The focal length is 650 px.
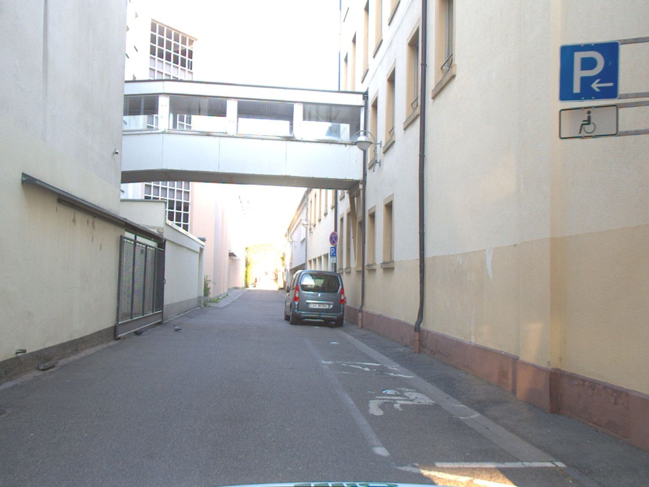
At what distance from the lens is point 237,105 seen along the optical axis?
20531mm

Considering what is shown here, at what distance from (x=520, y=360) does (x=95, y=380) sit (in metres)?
5.39

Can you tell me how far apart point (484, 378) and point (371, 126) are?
12.3 m

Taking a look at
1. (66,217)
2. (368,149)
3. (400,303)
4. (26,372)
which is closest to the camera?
(26,372)

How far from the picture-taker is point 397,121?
16.2m

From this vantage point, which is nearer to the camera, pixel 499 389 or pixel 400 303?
pixel 499 389

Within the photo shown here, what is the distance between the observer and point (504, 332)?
852 cm

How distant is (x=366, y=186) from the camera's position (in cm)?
2071

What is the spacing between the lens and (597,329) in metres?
6.18

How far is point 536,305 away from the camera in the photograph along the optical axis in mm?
7290

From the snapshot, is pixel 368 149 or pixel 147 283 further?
pixel 368 149

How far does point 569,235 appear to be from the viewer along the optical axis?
6.73 metres

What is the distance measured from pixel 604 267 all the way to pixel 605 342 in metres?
0.66

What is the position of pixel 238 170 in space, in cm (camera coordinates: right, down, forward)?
(-269, -218, 2036)

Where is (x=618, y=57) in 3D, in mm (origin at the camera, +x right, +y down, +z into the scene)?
(2119, -1280, 4751)

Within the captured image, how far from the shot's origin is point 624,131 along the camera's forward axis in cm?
475

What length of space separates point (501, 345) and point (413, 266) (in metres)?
5.43

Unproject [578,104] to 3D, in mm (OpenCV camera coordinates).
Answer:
(1862, -972, 4832)

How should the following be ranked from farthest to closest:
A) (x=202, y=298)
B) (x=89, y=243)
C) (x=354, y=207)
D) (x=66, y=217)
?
1. (x=202, y=298)
2. (x=354, y=207)
3. (x=89, y=243)
4. (x=66, y=217)

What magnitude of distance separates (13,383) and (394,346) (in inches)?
355

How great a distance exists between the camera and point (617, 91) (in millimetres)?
4766

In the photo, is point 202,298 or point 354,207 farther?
point 202,298

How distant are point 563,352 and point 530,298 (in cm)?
81
